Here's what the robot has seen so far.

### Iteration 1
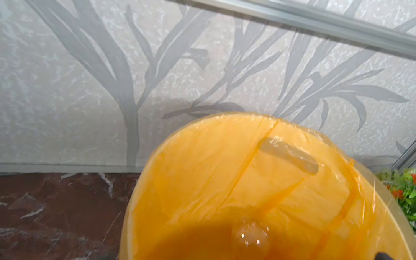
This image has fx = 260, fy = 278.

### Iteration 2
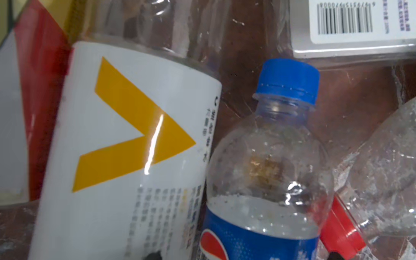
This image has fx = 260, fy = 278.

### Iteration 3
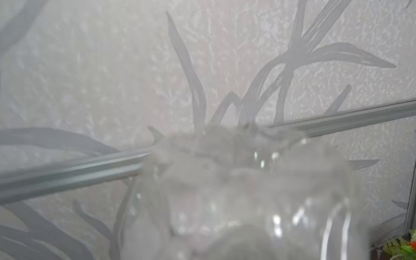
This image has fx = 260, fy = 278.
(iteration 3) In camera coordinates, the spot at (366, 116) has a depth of 51.3 cm.
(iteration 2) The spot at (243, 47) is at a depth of 15.8 cm.
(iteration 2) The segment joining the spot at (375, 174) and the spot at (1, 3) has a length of 17.8 cm.
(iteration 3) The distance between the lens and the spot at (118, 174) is 42.1 cm.
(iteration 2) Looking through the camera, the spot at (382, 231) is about 12.4 cm away.
